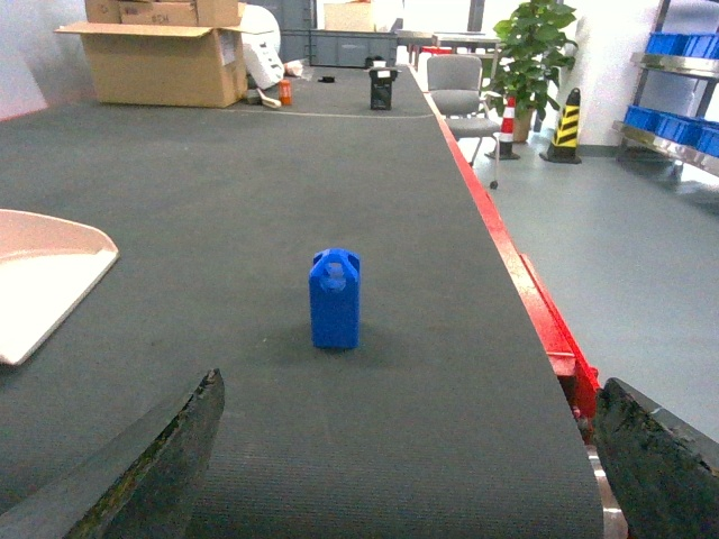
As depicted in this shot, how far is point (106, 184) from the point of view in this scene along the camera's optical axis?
2.868 ft

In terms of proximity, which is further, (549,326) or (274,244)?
(274,244)

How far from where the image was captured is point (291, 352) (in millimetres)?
454

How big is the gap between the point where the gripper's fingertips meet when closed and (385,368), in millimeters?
341

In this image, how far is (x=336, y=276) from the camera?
0.424 m

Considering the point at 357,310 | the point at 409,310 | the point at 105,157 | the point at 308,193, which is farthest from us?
the point at 105,157

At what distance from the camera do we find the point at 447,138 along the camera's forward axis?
4.244 ft

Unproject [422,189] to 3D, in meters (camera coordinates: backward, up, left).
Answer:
(-0.907, 0.181, -0.112)

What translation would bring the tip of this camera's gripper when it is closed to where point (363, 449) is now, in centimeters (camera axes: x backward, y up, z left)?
(-25.8, -11.4, 1.2)

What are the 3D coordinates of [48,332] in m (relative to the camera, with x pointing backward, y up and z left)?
(-0.466, -0.057, 0.332)

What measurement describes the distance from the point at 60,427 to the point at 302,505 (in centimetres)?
21.4

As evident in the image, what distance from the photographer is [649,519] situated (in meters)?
0.082

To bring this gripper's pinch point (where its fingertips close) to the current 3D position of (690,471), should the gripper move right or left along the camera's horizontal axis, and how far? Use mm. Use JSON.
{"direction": "right", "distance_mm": 46}

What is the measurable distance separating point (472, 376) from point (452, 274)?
0.200 meters

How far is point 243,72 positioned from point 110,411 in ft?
5.532

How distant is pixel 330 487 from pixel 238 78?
5.681 feet

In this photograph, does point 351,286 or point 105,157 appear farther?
point 105,157

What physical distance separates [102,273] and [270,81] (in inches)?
66.12

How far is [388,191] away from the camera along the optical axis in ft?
2.913

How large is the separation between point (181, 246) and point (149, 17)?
1270 millimetres

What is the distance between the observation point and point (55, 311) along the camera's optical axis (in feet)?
1.612

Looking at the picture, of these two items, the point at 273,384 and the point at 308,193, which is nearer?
the point at 273,384

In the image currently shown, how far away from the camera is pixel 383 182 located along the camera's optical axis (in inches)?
36.83

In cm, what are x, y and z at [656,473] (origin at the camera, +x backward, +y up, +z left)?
(-7.9, -3.5, -5.1)

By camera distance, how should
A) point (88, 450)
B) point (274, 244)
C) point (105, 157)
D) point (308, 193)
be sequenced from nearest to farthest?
point (88, 450), point (274, 244), point (308, 193), point (105, 157)

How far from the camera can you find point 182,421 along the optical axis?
0.259ft

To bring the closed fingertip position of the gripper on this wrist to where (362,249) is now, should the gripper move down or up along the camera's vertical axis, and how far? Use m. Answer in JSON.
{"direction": "up", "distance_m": 0.065}
